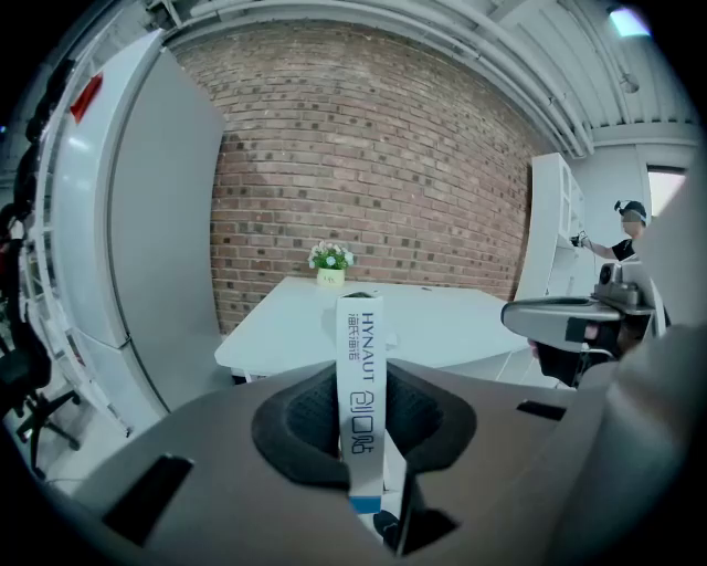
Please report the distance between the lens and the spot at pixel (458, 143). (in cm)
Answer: 75.1 cm
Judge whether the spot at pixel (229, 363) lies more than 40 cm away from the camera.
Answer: no
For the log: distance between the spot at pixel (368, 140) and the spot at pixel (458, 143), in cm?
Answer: 59.7 cm
